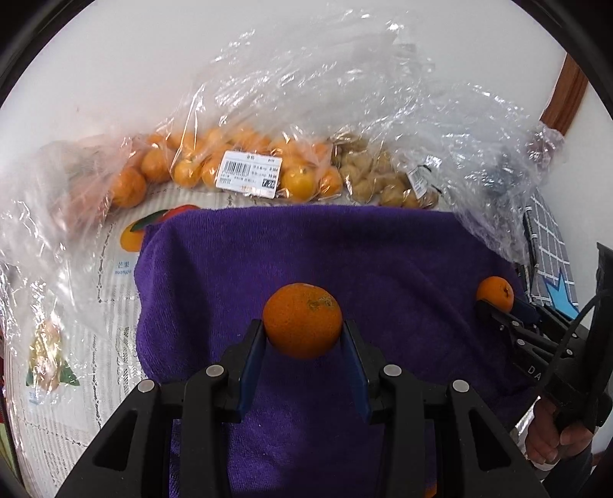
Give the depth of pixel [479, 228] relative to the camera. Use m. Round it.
Around 0.20 m

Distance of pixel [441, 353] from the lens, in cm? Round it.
Around 16 cm

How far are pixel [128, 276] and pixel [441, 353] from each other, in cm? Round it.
Around 26 cm

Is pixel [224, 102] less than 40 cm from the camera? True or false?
True

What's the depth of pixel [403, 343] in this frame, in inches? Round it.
Around 6 in

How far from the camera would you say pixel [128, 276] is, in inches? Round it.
Around 6 in

